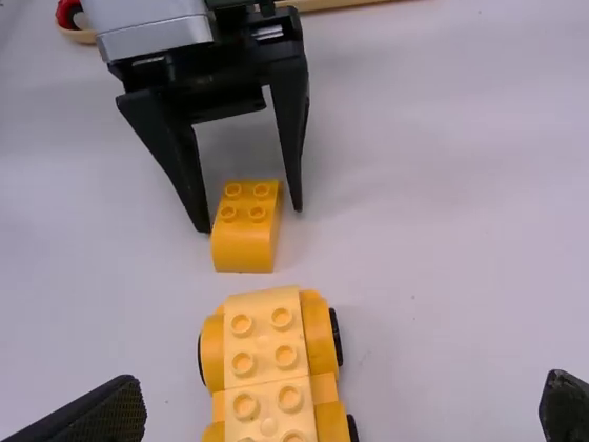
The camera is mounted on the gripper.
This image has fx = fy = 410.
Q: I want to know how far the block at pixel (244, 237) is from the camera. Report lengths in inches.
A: 8.5 in
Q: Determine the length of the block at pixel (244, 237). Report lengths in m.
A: 0.053 m
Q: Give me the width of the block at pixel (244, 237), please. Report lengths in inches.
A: 1.4 in
